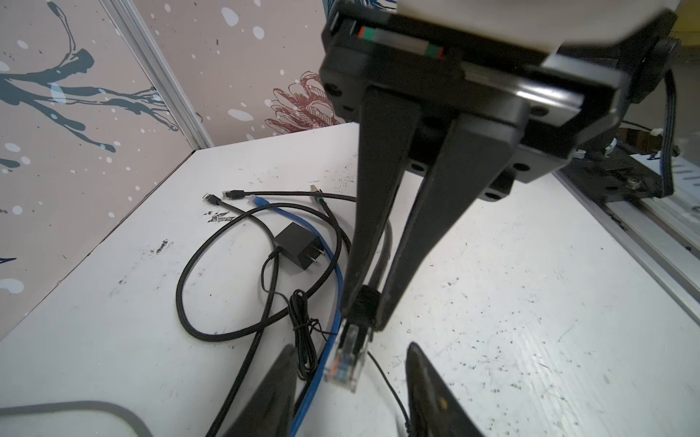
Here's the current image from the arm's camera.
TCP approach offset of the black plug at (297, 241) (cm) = 18.6
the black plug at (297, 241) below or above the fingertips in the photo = above
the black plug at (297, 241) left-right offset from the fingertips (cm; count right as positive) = -5.7
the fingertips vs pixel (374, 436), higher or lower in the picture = higher
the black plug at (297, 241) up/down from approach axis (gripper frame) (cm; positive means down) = 7.2
